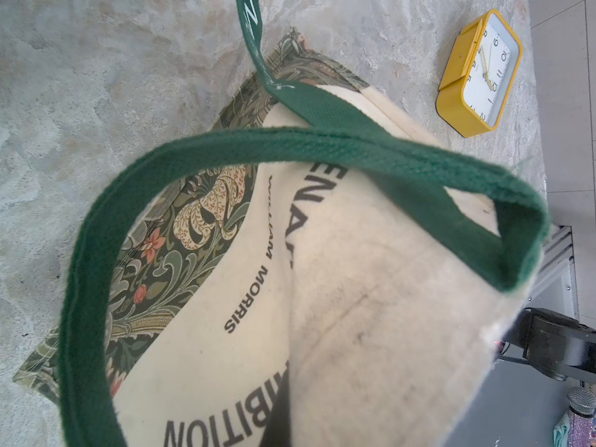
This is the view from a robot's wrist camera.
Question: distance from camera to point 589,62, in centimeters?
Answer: Depth: 48.7 cm.

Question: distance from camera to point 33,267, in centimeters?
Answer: Depth: 23.7 cm.

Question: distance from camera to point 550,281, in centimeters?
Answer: Depth: 58.8 cm.

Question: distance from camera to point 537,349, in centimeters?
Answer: Depth: 38.4 cm.

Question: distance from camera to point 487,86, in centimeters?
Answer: Depth: 42.4 cm.

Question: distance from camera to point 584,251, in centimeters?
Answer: Depth: 59.6 cm.

